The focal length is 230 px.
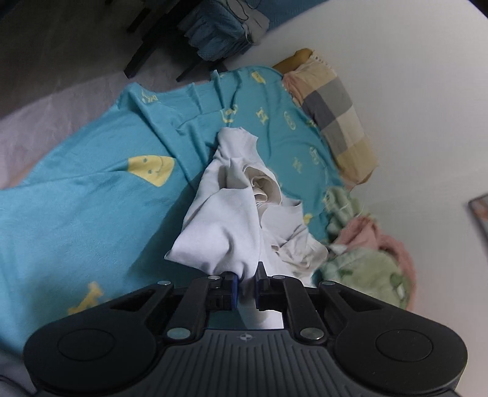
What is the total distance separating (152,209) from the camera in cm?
27.4

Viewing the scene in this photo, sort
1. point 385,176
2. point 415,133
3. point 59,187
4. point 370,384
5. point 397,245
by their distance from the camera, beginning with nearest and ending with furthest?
point 370,384, point 59,187, point 397,245, point 415,133, point 385,176

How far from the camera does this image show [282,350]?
0.05 m

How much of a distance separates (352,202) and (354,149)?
0.34 meters

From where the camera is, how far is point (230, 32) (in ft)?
2.40

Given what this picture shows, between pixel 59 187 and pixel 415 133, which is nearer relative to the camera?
pixel 59 187

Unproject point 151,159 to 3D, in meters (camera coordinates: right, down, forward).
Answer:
(-0.127, -0.071, 0.278)

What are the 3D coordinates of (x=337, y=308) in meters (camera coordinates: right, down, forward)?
(0.033, 0.034, 0.073)

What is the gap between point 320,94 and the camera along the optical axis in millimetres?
935

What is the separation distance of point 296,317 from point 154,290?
0.191 feet

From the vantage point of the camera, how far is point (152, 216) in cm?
27.2

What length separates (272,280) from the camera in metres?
0.11

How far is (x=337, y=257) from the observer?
2.111 feet

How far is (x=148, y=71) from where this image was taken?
2.760 feet

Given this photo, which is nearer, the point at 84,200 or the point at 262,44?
the point at 84,200

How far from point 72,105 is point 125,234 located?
671 mm

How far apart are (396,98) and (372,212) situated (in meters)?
0.80
